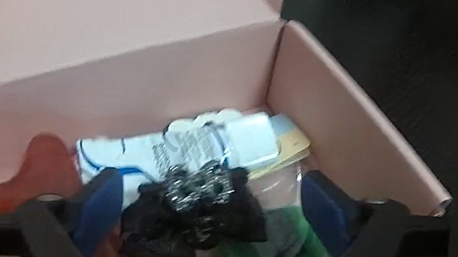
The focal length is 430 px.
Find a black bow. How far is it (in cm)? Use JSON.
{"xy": [194, 218], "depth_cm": 14.4}
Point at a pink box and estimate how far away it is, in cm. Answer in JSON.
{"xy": [354, 104], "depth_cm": 16.7}
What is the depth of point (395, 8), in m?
0.337
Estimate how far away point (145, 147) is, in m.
0.187
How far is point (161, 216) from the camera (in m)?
0.144
